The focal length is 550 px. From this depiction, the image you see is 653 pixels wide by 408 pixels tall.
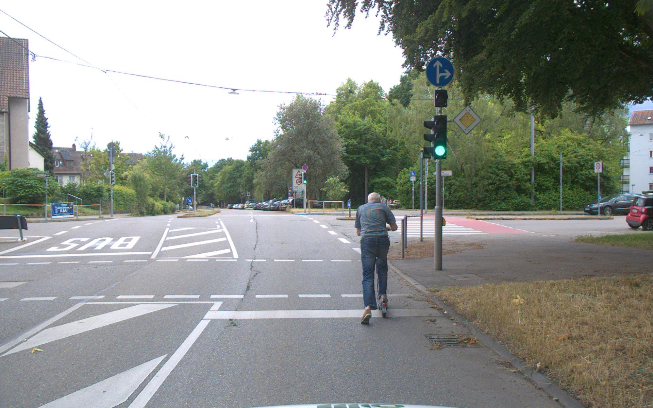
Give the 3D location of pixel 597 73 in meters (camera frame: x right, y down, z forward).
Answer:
(7.23, -3.31, 14.96)

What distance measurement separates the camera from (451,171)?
41.3 metres

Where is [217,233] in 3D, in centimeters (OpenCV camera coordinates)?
(-441, 119, 2113)

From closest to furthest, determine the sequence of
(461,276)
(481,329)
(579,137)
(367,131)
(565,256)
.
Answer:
(481,329) → (461,276) → (565,256) → (579,137) → (367,131)

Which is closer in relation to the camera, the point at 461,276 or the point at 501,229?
the point at 461,276

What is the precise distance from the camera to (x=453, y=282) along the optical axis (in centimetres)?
979

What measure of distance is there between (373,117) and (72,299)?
209ft

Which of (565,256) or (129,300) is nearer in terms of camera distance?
(129,300)

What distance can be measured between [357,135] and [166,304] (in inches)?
2110

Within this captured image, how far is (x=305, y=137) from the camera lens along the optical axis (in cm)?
5129

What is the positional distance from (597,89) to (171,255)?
13.4 meters

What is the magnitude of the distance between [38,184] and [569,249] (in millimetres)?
31506

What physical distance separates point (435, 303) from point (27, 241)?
1547 centimetres

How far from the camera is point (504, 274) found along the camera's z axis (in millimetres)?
10304

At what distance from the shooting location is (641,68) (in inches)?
526

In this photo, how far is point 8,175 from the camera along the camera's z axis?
1485 inches

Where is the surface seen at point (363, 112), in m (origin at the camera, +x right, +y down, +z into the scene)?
(3.98, -10.71, 69.89)

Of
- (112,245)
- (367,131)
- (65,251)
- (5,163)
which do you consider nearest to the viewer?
(65,251)

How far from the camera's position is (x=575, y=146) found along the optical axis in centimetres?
4305

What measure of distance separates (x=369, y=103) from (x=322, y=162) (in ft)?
56.4

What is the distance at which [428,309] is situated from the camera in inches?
307

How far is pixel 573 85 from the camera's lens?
17910 millimetres

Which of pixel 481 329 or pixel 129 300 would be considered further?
pixel 129 300
